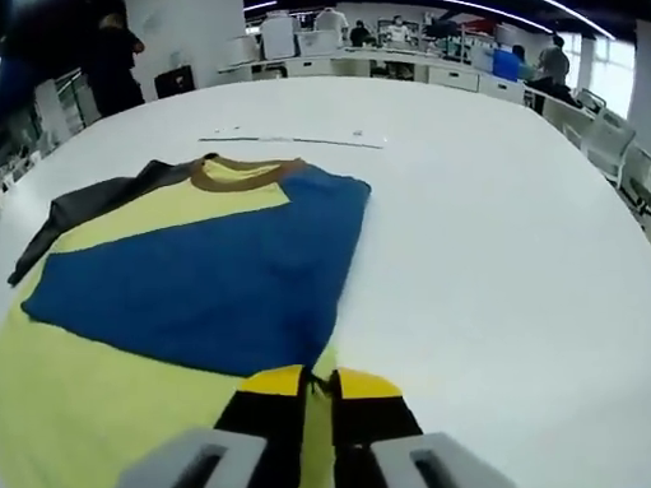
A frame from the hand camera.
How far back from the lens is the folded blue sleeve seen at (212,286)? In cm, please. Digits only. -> 15.9
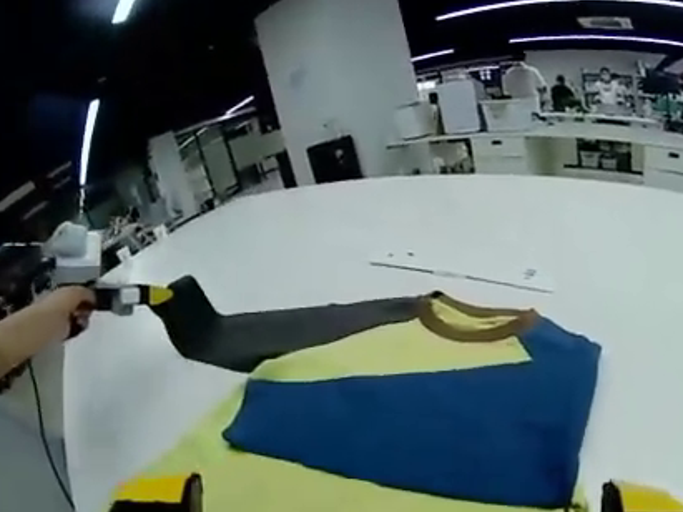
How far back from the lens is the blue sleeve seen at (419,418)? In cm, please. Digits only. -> 25.4
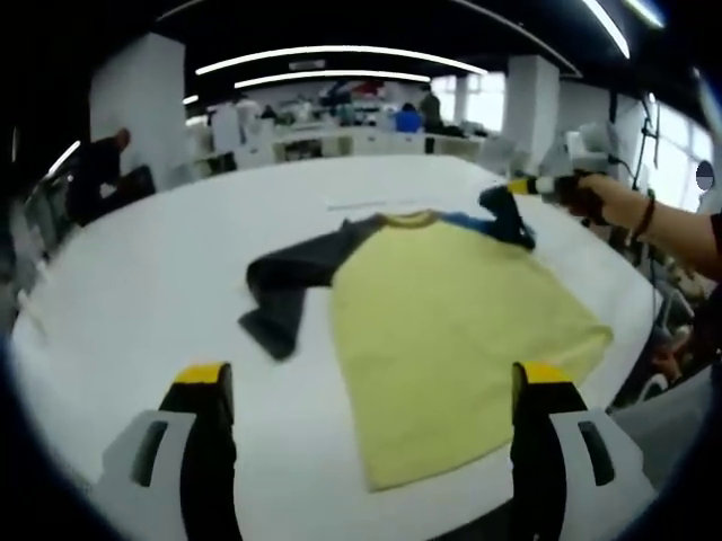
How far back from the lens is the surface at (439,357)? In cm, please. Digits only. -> 22.4
